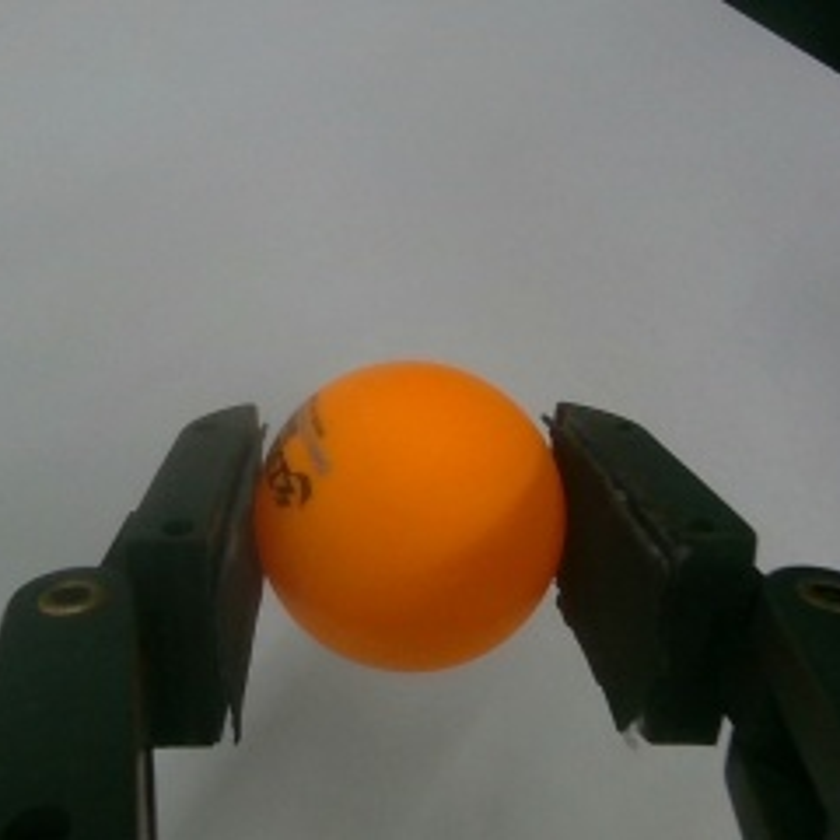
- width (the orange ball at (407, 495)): 1.3 in
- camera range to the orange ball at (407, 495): 2.8 in
